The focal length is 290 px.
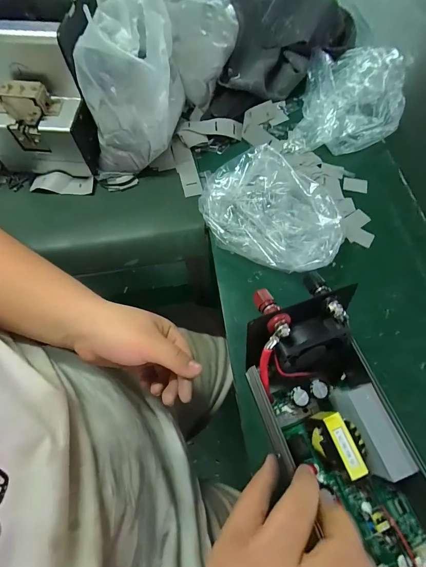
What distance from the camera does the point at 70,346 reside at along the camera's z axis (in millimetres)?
295

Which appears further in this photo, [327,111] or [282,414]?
[327,111]

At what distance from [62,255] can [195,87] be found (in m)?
0.31

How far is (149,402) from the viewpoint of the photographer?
404 millimetres

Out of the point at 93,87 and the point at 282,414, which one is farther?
the point at 93,87

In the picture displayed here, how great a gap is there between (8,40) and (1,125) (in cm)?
8.5

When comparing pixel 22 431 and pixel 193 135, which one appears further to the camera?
pixel 193 135

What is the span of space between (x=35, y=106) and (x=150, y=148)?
0.13 meters

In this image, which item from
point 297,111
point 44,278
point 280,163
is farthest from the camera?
point 297,111

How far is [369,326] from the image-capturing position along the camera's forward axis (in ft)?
1.08

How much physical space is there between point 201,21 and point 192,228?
0.972ft

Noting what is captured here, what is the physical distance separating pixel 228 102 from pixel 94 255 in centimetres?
29.9

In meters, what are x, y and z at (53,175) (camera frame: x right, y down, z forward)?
(-0.218, -0.148, 0.403)

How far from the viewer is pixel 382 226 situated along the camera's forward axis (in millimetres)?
386

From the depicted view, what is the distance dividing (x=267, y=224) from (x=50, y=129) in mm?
279

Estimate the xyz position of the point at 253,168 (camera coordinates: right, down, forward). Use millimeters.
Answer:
(52, -149, 382)

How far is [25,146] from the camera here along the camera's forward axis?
1.211 feet

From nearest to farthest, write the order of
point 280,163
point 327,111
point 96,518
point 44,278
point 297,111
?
point 96,518 → point 44,278 → point 280,163 → point 327,111 → point 297,111

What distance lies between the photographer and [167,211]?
0.40 meters

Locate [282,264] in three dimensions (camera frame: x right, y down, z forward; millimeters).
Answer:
(81, -23, 346)

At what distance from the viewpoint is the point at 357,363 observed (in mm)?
289

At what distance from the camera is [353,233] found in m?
0.38

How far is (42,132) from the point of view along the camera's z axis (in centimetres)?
34.7
